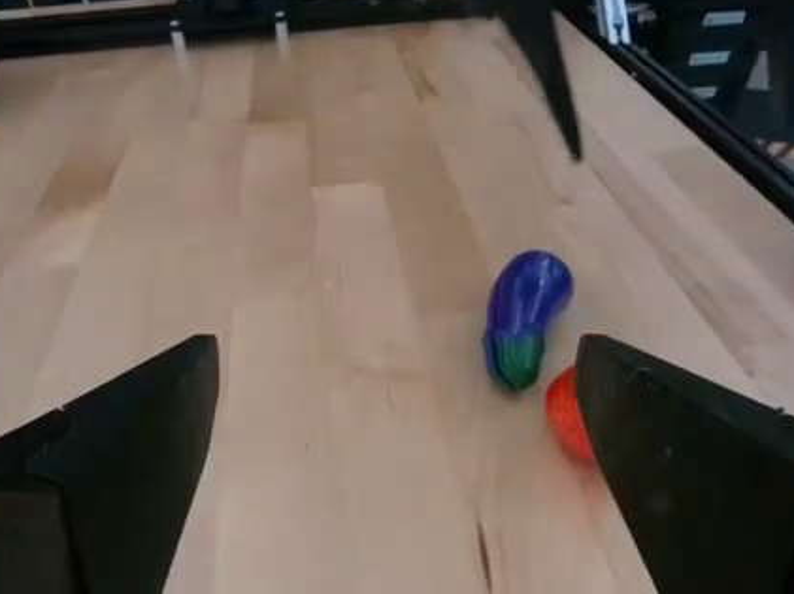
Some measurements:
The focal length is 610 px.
how far to the eggplant at 527,312 from the fingertips
(Unit: cm) Round it. Just the number.

18

